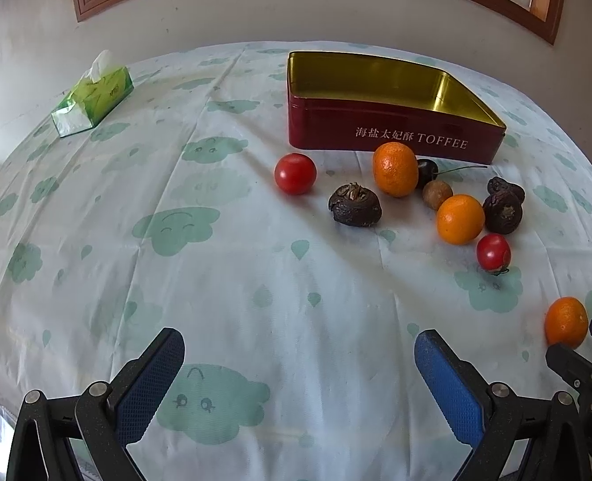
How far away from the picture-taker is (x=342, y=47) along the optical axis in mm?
476

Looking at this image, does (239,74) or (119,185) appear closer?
(119,185)

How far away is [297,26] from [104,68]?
1.656 feet

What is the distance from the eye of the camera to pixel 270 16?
54.6 cm

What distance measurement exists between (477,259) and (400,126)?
0.428ft

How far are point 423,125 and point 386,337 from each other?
185 mm

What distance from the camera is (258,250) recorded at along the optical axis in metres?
0.17

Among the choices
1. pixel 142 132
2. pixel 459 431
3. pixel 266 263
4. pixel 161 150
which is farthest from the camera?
pixel 142 132

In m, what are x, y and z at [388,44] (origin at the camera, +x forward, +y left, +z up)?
(0.586, -0.254, 0.551)

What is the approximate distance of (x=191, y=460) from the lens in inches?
3.86

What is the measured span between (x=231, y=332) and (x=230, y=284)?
30 millimetres

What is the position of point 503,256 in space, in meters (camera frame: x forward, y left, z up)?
(0.148, -0.143, -0.009)

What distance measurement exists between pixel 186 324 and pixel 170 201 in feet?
0.35

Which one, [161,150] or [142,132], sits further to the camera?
[142,132]

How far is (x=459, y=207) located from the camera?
0.532ft

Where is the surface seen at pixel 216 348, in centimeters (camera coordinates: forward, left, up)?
(13.7, 4.4, -5.9)

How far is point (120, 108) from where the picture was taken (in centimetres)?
33.5

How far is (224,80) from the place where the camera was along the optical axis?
36.0cm

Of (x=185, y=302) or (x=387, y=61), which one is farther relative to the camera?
(x=387, y=61)

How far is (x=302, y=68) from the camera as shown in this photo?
323 millimetres

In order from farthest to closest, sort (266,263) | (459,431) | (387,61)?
(387,61)
(266,263)
(459,431)

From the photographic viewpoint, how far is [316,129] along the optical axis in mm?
222

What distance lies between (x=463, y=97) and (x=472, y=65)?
55.5 cm
